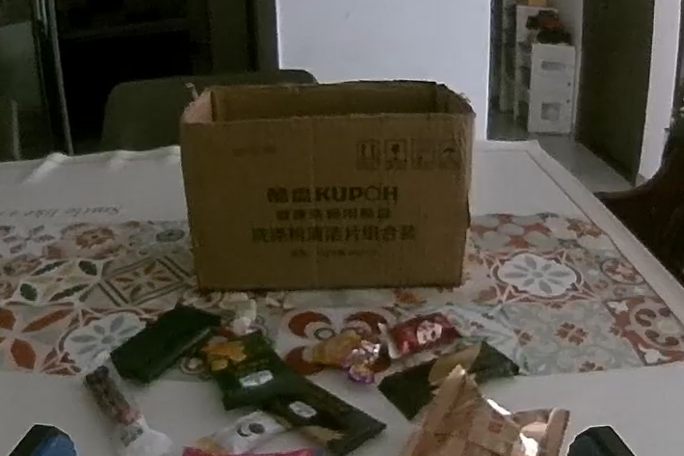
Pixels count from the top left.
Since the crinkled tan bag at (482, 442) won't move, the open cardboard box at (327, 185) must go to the right in the image to meet it.
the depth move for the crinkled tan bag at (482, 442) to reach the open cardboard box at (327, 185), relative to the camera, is farther
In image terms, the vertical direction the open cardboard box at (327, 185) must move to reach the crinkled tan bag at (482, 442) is down.
